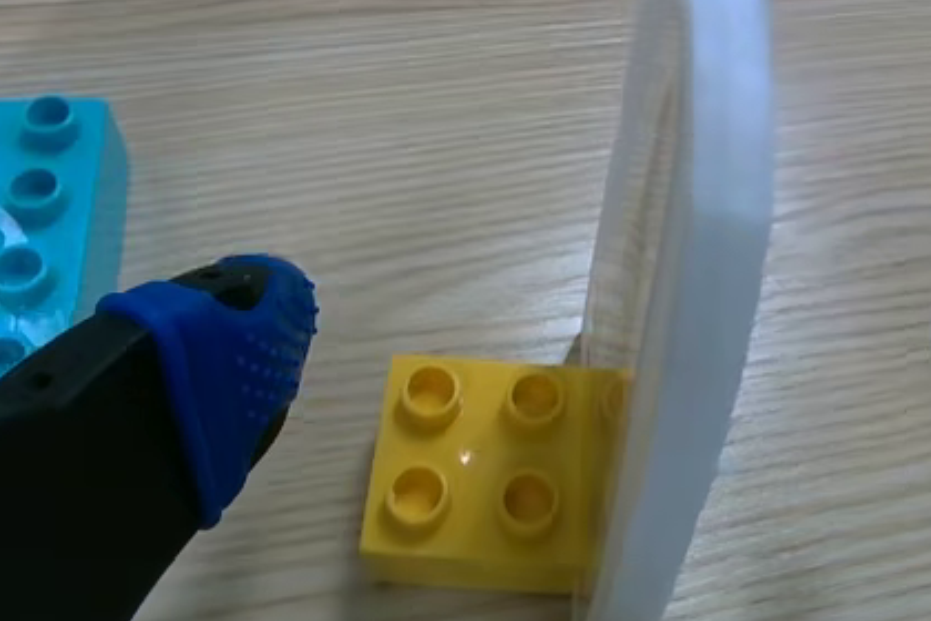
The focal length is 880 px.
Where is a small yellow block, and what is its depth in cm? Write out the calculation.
Location: (490, 451)
Opposite edges: (481, 587), (502, 362)
Size in the image = √((502 - 481)² + (587 - 362)²) = 226 px
Actual size ≈ 3.4 cm
Distance = focal length × actual size / size in the image = 880 × 3.4 / 226 = 13.2 cm
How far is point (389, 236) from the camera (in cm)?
17.3
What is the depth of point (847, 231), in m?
0.186
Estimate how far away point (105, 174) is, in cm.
15.9
